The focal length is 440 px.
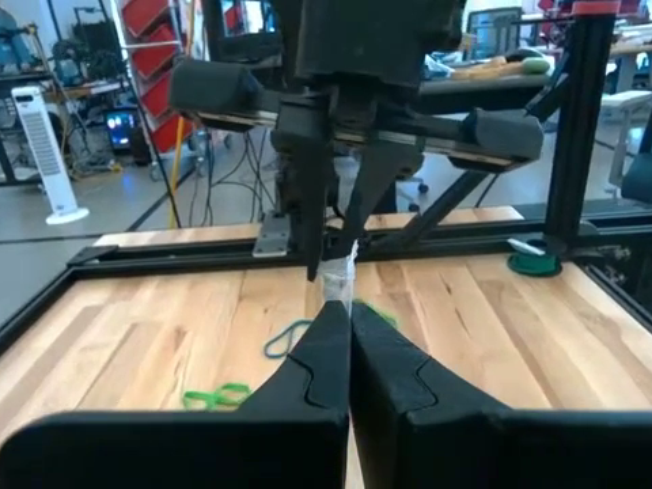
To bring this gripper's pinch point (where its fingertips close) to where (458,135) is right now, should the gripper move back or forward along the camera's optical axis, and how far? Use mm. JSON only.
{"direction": "forward", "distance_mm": 114}

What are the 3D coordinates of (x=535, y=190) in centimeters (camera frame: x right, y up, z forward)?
(134.5, 34.4, 288.0)

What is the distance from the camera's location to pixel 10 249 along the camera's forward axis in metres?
2.769

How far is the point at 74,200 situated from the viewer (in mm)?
3197

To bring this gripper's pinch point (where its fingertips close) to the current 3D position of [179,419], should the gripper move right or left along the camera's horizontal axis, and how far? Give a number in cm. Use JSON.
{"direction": "left", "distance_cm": 1.7}

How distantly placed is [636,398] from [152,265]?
23.90 inches

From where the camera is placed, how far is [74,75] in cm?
410.2

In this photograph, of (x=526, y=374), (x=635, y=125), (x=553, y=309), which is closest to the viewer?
(x=526, y=374)

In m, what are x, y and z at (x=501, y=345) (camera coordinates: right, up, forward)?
(0.182, -0.105, 0.462)

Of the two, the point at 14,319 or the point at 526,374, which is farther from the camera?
the point at 14,319

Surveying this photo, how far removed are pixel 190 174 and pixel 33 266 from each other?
1.702 m

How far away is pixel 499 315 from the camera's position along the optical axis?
510mm

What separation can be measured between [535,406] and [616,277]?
37.4cm

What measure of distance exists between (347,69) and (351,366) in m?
0.129

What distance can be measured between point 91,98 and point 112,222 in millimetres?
2183

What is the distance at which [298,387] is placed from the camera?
63mm

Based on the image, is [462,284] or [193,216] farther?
[193,216]

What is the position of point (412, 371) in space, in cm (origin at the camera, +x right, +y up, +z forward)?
(1.4, -2.0, 7.0)

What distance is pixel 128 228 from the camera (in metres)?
2.958

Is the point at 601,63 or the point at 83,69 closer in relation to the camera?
the point at 601,63

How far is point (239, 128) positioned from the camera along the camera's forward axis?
0.259m

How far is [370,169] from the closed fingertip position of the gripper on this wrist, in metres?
0.124

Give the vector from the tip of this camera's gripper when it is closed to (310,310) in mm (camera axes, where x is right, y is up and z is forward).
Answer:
(-25, -62, 438)

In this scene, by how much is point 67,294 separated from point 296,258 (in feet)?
1.125

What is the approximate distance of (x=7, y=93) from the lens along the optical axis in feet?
11.270

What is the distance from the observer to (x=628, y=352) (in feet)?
1.440

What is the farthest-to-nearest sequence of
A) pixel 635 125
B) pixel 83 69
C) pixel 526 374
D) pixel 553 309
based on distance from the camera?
pixel 83 69, pixel 635 125, pixel 553 309, pixel 526 374
